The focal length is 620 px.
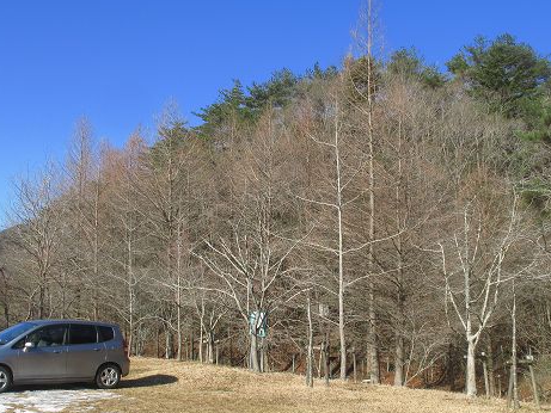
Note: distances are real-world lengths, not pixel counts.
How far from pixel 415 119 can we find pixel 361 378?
12.6 m

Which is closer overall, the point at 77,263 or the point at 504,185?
the point at 504,185

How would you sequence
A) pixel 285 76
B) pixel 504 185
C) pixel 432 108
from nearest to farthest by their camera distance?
pixel 504 185 < pixel 432 108 < pixel 285 76

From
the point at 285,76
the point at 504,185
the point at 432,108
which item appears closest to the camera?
the point at 504,185

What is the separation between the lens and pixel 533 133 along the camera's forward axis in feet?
80.2

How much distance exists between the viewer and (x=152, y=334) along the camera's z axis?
36022 mm

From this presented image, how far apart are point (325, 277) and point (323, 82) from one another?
58.7 feet

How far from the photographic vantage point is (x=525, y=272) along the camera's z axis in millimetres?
15300

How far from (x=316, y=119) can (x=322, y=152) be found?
5537 millimetres

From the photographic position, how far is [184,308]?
28422 millimetres

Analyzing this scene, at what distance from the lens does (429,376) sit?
28975 mm

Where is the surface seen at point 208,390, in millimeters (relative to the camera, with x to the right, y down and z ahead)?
(-1485, 4114, 13874)

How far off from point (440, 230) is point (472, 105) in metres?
11.9

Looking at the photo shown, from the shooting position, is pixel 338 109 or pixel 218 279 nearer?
pixel 338 109

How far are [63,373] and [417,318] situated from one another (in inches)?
511

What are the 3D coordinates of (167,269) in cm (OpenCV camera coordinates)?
(-453, 266, 2661)

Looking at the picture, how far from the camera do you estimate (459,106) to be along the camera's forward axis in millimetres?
31179

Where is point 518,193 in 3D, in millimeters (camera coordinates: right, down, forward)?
(7910, -413, 19975)

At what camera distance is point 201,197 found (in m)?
30.4

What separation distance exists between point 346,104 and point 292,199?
5320 mm

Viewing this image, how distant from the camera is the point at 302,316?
89.7 feet

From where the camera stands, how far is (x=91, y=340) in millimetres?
14158

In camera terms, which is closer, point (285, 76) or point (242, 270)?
point (242, 270)
